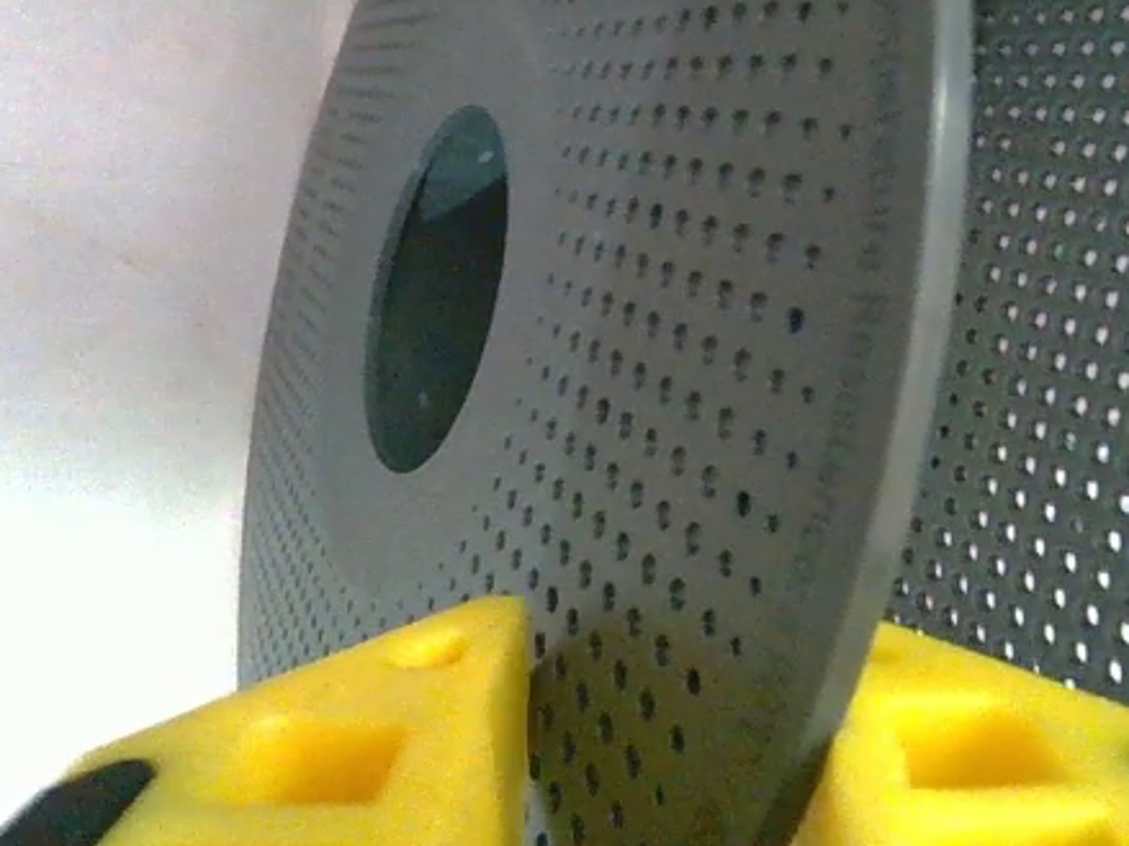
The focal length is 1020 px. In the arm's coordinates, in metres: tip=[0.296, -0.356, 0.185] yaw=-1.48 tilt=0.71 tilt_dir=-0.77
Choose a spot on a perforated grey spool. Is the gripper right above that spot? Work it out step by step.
Perforated grey spool: at (1127, 435)
Where the gripper would land: (255, 425)
Error right in the picture ≈ 0.088 m
Error up in the picture ≈ 0.009 m
Picture right, in the arm's axes = (cos(yaw), sin(yaw)) = (cos(-1.48), sin(-1.48)) = (0.091, -0.996)
Picture up, in the arm's axes = (-sin(yaw), cos(yaw)) = (0.996, 0.091)
Move = error right * picture right + error up * picture up = 0.088 * (0.091, -0.996) + 0.009 * (0.996, 0.091) = (0.017, -0.087) m
New position = tip + move = (0.296, -0.356) + (0.017, -0.087) = (0.313, -0.443) m
Length of the move = sqrt(0.017^2 + (-0.087)^2) = 0.089 m
Lined up (within 0.02 m)? 0.089 >= 0.02, so no
